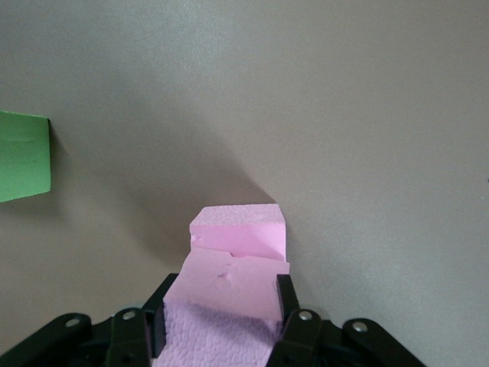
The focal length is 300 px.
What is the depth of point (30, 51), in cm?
23.0
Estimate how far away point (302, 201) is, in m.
0.24
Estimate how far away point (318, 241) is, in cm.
24.7
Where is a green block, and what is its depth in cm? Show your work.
Position in the image: (24, 133)
Edge pixels: (25, 115), (25, 196)
Apparent size = 196 - 115 = 81 px
True size ~ 5.9 cm
Distance = focal length * true size / apparent size = 300 * 5.9 / 81 = 21.9 cm
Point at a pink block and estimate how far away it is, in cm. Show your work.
Position in the image: (238, 229)
Edge pixels: (190, 232), (285, 232)
Apparent size = 285 - 190 = 95 px
True size ~ 6.0 cm
Distance = focal length * true size / apparent size = 300 * 6.0 / 95 = 18.9 cm
